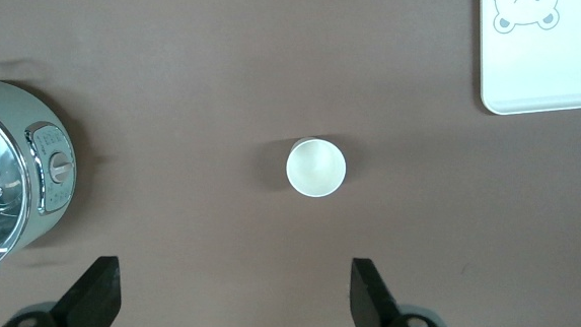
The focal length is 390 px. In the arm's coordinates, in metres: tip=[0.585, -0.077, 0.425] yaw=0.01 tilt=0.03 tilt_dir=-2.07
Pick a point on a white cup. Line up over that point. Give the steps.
White cup: at (315, 166)
Going straight down, the gripper lands at: (257, 138)
Offset right in the picture ≈ 0.087 m
Offset up in the picture ≈ -0.041 m
Picture right, in the arm's axes = (cos(yaw), sin(yaw)) = (cos(0.01), sin(0.01)) = (1.000, 0.010)
Picture up, in the arm's axes = (-sin(yaw), cos(yaw)) = (-0.010, 1.000)
Move = offset right * picture right + offset up * picture up = 0.087 * (1.000, 0.010) + (-0.041) * (-0.010, 1.000) = (0.087, -0.040) m
Target = tip + move = (0.585, -0.077) + (0.087, -0.040) = (0.672, -0.117) m
Distance to move = sqrt(0.087^2 + (-0.040)^2) = 0.096 m
Lined up to begin with (within 0.02 m)? 0.096 >= 0.02, so no
